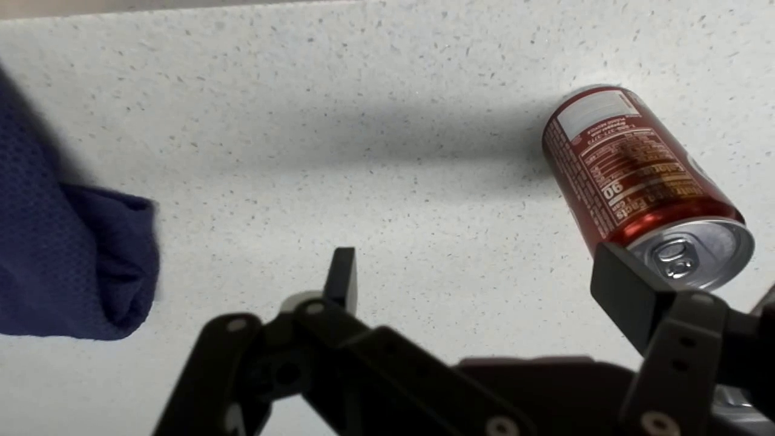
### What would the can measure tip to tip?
I'd say 11.3 cm.

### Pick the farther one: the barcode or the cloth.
The cloth is the more distant one.

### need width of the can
About 5.6 cm across.

